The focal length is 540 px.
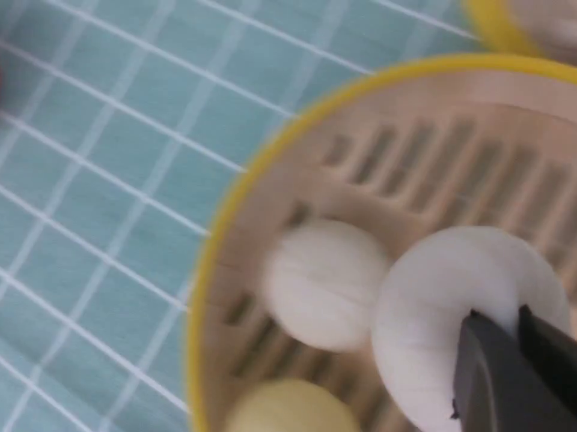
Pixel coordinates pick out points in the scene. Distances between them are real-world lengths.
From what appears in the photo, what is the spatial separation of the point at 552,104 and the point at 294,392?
0.511 ft

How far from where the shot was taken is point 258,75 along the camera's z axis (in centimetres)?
32.9

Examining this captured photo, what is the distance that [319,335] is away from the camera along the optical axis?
0.21 meters

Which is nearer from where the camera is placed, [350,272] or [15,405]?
[350,272]

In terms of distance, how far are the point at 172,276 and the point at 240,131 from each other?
0.09m

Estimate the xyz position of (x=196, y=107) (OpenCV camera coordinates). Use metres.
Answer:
(-0.057, -0.067, 0.336)

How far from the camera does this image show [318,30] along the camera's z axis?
1.062 ft

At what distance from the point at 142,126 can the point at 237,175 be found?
0.08 metres

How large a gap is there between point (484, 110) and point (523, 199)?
42 millimetres

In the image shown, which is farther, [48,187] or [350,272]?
[48,187]

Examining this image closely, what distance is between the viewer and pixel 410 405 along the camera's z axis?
12.6cm

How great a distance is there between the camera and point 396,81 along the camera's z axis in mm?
225

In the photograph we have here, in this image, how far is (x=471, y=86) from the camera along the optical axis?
23.0 centimetres

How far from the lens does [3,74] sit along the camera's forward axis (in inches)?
15.40

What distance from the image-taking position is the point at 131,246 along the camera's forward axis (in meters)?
0.33

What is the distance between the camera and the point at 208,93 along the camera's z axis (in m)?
0.34

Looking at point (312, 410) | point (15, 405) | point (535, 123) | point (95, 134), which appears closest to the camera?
point (312, 410)

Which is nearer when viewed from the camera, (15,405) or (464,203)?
(464,203)

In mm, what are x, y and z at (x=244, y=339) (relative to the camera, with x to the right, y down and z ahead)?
(-19, 55, 241)

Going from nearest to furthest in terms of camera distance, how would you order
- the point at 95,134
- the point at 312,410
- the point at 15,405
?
the point at 312,410 < the point at 15,405 < the point at 95,134

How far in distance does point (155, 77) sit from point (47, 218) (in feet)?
0.37

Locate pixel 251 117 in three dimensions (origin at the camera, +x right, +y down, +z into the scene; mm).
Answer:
(-22, -58, 323)

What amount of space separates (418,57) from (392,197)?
0.322 feet
